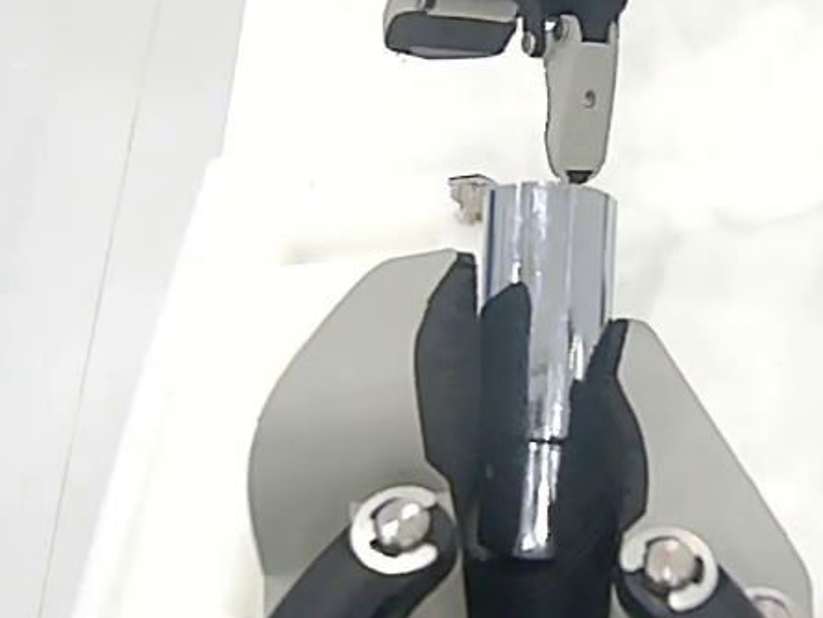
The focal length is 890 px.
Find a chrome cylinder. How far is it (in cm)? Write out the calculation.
Position in the image: (520, 211)
Opposite edges: (533, 560), (550, 184)
Apparent span = √((550 − 533)² + (560 − 184)²) = 376 px
True span ≈ 5.2 cm
Depth = focal length × true span ÷ apparent span = 890 × 5.2 ÷ 376 = 12.3 cm
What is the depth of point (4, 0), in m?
1.925
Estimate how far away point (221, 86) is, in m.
1.558
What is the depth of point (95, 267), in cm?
145.8
